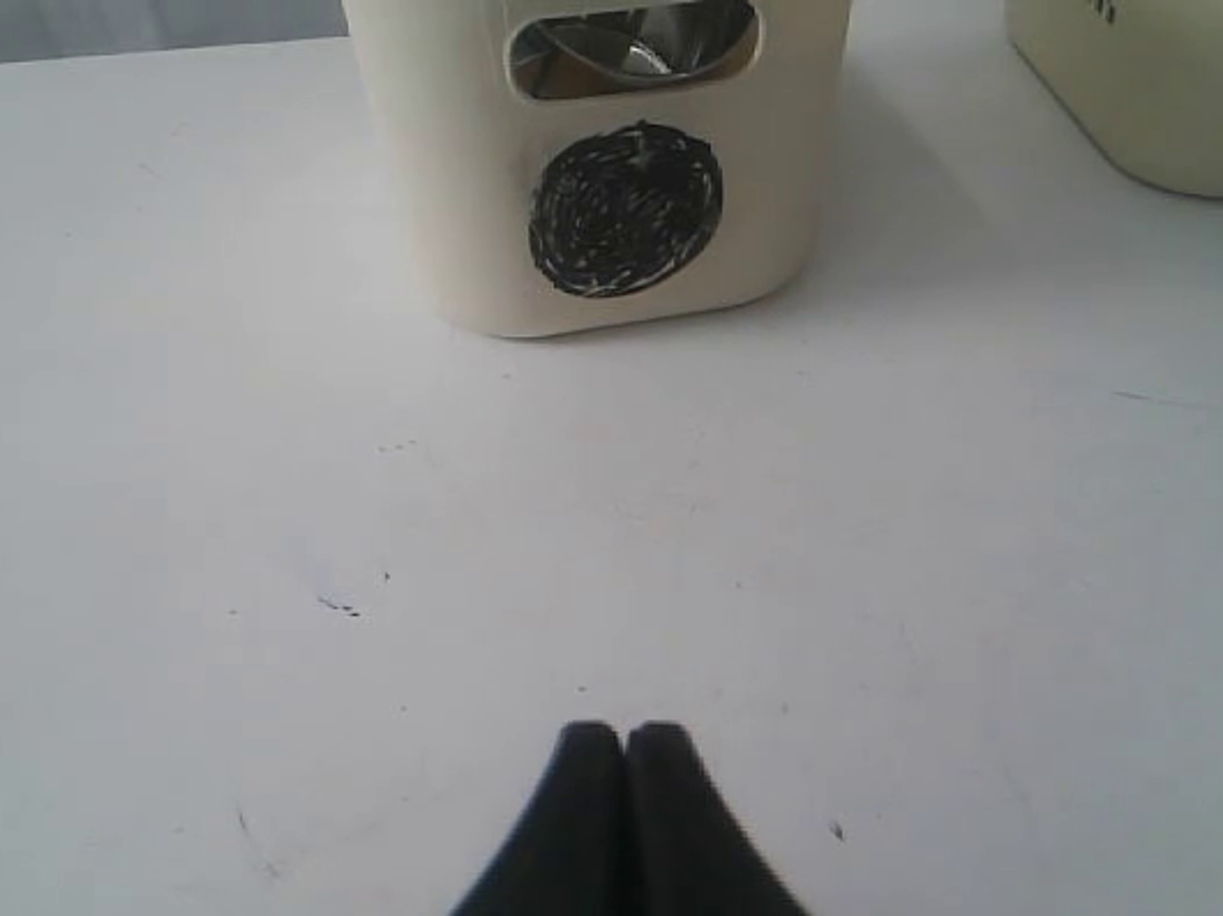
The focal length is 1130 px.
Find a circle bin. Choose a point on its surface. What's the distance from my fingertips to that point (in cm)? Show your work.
Where the fingertips would meet: at (623, 805), depth ≈ 12.0 cm
Circle bin: at (608, 162), depth ≈ 36.4 cm
Ahead = object depth - fingertip depth = 36.4 - 12.0 = 24.4 cm
Right of the fingertips ≈ -0.1 cm
Down from the fingertips ≈ -14.1 cm
Total distance = √(ahead² + right² + down²) = √(24.4² + (-0.1)² + (-14.1)²) = 28.2 cm
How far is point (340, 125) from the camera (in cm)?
56.8
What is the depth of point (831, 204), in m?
0.486
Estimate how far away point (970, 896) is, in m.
0.249
